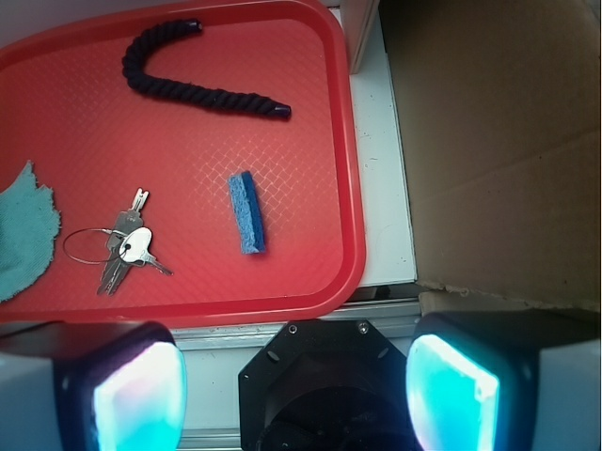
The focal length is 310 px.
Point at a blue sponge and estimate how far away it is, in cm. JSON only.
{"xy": [247, 213], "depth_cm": 27.4}
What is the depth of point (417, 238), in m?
0.280
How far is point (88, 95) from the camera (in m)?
0.298
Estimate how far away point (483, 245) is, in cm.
18.8
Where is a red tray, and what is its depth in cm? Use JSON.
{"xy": [350, 188], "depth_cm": 28.0}
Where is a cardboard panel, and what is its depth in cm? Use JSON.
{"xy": [498, 140], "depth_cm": 16.5}
